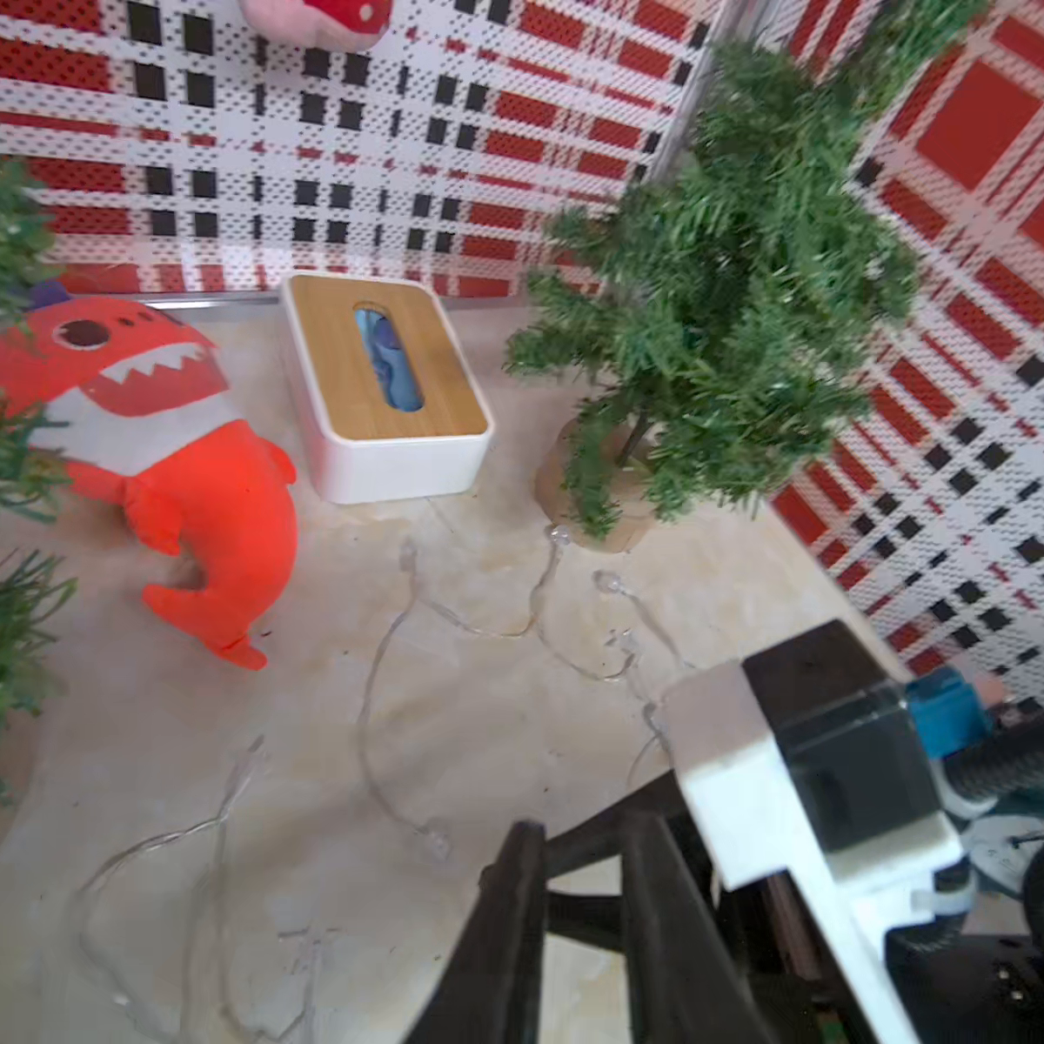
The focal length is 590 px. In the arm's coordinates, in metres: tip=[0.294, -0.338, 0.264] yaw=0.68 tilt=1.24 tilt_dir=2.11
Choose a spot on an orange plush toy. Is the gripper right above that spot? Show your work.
Orange plush toy: pixel (161, 451)
Spot straight below the gripper: (372, 1005)
Gap right in the image ≈ -0.170 m
Gap up in the image ≈ 0.213 m
Image right, in the arm's axes = (cos(yaw), sin(yaw)) = (cos(0.68), sin(0.68)) = (0.778, 0.629)
Image up, in the arm's axes = (-sin(yaw), cos(yaw)) = (-0.629, 0.778)
Move = gap right * image right + gap up * image up = -0.170 * (0.778, 0.629) + 0.213 * (-0.629, 0.778) = (-0.266, 0.059) m
Goal = tip + move = (0.294, -0.338) + (-0.266, 0.059) = (0.028, -0.279) m
Length of the move = sqrt((-0.266)^2 + 0.059^2) = 0.272 m
Lined up (within 0.02 m)? 0.272 >= 0.02, so no
